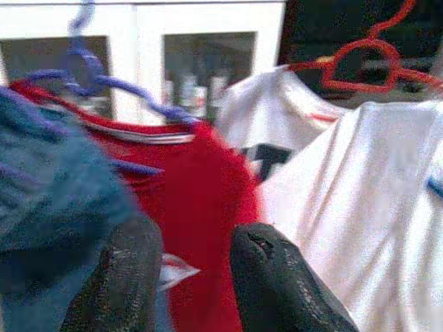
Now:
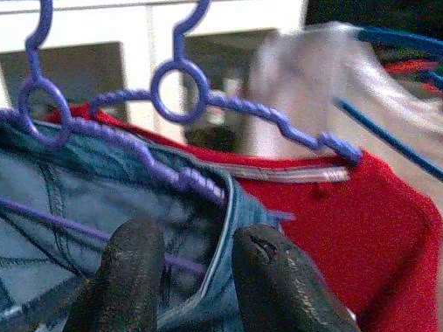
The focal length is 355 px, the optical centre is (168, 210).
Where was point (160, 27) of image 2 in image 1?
[145, 25]
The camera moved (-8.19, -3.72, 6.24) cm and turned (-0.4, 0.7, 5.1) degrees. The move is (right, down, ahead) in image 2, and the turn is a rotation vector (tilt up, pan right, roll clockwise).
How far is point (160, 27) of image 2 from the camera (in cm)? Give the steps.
In image 1: (145, 25)
Lens distortion: small
Without the rotation = (145, 25) rotated by (0.4, -0.7, -5.1) degrees = (124, 25)
Disparity in x = 124 − 160 = -36 px
Pixels from centre = 124 − 168 = -44 px
Depth = (focal length × move right − pixels from centre × move ahead) ÷ disparity = (355 × (-8.19) − (-44) × 6.24) ÷ (-36) = (-2907.45 − (-274.56)) ÷ (-36) = -2632.89 ÷ (-36) = 73.1 cm
